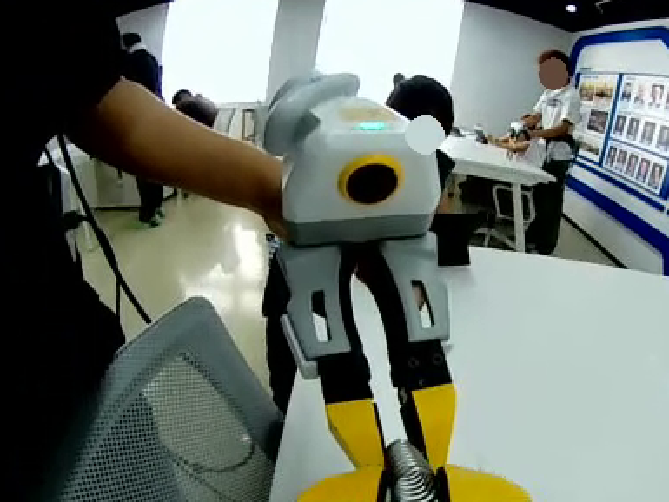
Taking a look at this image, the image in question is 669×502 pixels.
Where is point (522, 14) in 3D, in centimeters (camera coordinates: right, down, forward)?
(217.5, -320.4, 359.7)

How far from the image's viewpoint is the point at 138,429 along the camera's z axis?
0.24m

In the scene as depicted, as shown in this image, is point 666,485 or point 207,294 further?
point 207,294

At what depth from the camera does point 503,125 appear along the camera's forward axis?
4.20 metres

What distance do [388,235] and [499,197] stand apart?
2.45m

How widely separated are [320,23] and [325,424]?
4.85 m

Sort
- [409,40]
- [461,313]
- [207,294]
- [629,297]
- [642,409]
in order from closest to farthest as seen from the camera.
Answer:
[642,409] → [461,313] → [629,297] → [207,294] → [409,40]

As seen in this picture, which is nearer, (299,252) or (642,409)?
(299,252)

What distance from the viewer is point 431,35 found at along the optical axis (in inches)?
154.94

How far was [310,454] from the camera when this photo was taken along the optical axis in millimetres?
330

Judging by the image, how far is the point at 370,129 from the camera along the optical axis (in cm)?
14.8

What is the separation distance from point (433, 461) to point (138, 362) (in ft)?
0.78

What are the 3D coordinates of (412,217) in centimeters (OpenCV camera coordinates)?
(3.9, -1.7, 18.0)

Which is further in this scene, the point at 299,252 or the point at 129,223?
the point at 129,223

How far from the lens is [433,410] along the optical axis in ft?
0.49

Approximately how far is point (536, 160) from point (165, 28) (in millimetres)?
5095

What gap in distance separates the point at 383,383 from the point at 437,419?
295 millimetres

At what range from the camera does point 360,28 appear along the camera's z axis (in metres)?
4.04

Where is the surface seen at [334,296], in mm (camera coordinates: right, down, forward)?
(0, 22, 178)

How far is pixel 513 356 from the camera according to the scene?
1.530 ft

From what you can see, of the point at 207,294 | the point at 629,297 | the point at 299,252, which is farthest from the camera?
the point at 207,294

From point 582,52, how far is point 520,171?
3024 millimetres

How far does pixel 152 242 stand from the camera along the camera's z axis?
107.27 inches
